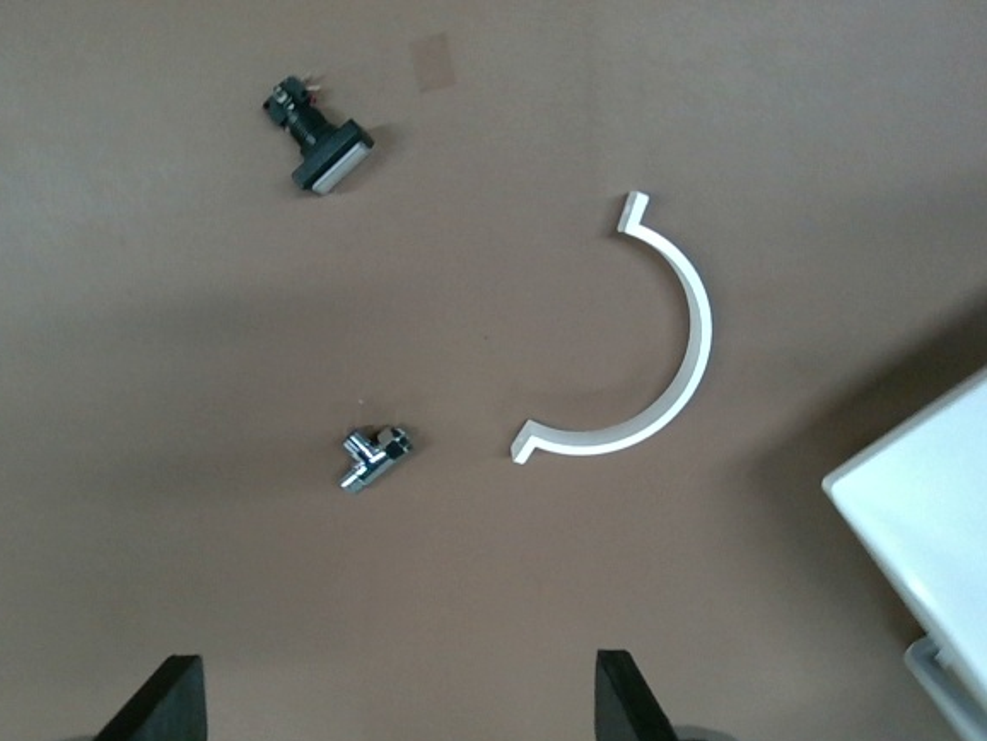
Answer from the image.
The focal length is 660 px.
Find the depth of the white curved strip. Report lengths in cm. Round it. 46
Sideways move to line up with the white curved strip, please. Report lengths in cm. Round it. Use signs: + is right. +7
